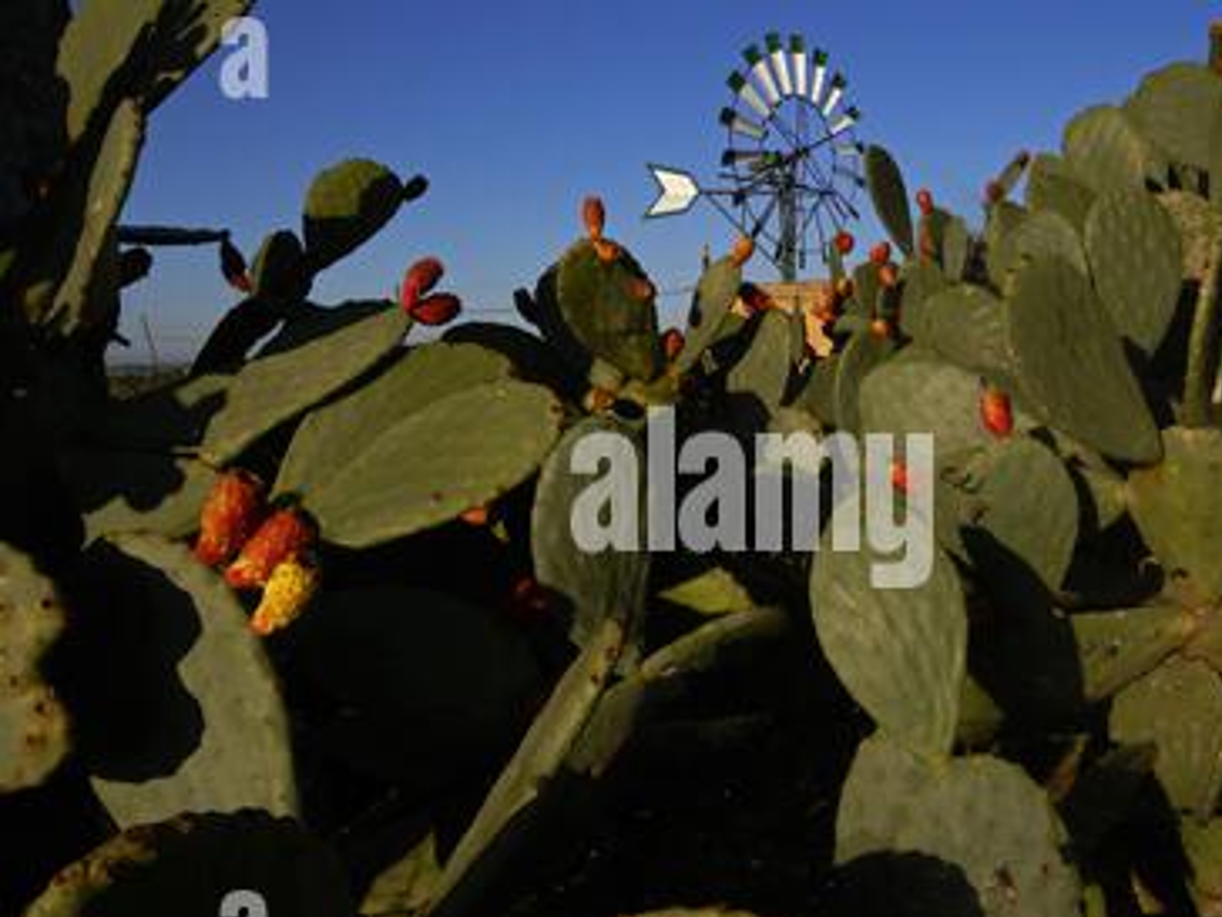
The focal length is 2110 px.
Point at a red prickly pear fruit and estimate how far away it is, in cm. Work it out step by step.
Pixel: (229, 518)
Endpoints: (206, 565), (250, 475)
Size in the image = √((250 - 206)² + (565 - 475)²) = 100 px
Physical size ≈ 7.5 cm
Distance = focal length × physical size / size in the image = 2110 × 7.5 / 100 = 158.2 cm
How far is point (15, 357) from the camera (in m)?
1.644
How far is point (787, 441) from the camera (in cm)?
208.8
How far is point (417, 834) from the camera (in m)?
1.597
